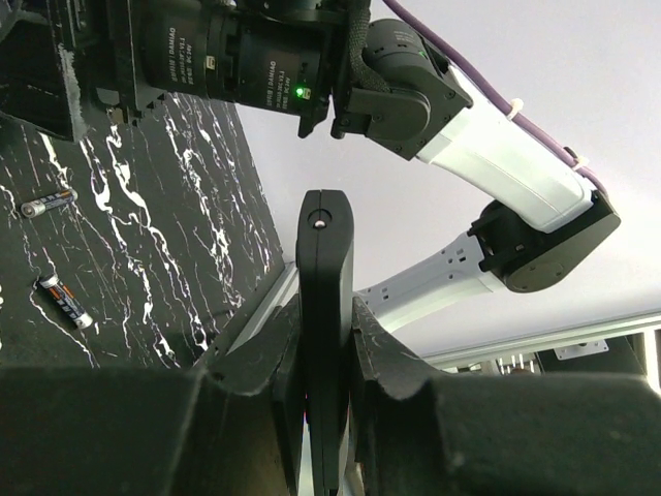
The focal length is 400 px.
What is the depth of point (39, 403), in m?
0.03
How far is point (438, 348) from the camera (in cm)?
91.8
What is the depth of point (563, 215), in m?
0.35
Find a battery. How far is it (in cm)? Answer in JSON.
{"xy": [52, 283], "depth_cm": 26.0}
